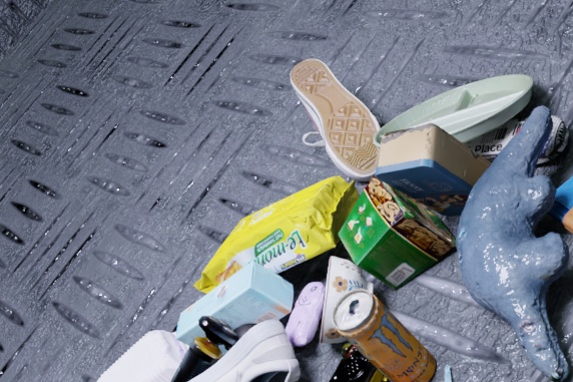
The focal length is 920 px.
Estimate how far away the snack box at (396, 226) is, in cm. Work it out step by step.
Endpoints: (358, 196), (451, 252)
Physical size ≈ 14.2 cm
Apparent size = √((451 − 358)² + (252 − 196)²) = 109 px
Distance = focal length × physical size ÷ apparent size = 920 × 14.2 ÷ 109 = 119.9 cm
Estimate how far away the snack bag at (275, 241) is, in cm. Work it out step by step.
Endpoints: (194, 284), (349, 211)
Physical size ≈ 24.8 cm
Apparent size = √((349 − 194)² + (284 − 211)²) = 171 px
Distance = focal length × physical size ÷ apparent size = 920 × 24.8 ÷ 171 = 133.4 cm
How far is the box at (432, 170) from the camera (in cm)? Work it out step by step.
Endpoints: (383, 139), (470, 191)
Physical size ≈ 12.7 cm
Apparent size = √((470 − 383)² + (191 − 139)²) = 101 px
Distance = focal length × physical size ÷ apparent size = 920 × 12.7 ÷ 101 = 115.7 cm
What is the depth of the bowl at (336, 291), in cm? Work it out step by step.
Endpoints: (346, 259), (333, 343)
Physical size ≈ 11.0 cm
Apparent size = √((346 − 333)² + (343 − 259)²) = 85 px
Distance = focal length × physical size ÷ apparent size = 920 × 11.0 ÷ 85 = 119.1 cm
